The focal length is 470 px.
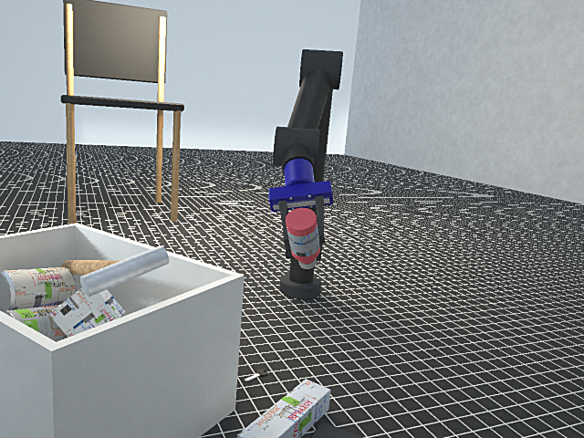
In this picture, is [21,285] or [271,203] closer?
[21,285]

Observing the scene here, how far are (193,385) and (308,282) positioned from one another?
24.07 inches

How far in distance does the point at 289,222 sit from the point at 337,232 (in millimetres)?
1186

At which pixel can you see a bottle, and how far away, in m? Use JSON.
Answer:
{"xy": [303, 236], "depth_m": 0.752}

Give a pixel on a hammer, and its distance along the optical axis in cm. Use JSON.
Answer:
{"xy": [116, 270], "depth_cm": 57.6}

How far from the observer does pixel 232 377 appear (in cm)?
70.4

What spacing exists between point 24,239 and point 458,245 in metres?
1.55

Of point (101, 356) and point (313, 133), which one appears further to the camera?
point (313, 133)

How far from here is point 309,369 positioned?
870mm

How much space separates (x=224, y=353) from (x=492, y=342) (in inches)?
25.93

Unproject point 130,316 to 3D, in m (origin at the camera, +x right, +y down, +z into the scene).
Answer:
(-0.179, 0.108, 0.516)

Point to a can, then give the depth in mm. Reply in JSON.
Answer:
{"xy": [31, 288], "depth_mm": 701}

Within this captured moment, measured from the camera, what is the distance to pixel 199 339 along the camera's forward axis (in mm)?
618

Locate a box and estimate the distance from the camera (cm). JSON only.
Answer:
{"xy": [86, 312], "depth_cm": 68.4}

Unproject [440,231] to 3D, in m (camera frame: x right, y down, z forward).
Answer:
(0.641, 0.053, 2.107)

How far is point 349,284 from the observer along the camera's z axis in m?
1.34

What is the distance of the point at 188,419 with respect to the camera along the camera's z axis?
63.0 cm

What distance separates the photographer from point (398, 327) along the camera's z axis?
108.8 centimetres

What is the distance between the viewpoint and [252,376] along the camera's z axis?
2.693 feet

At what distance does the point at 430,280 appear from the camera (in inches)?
56.45

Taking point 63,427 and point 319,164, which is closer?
point 63,427
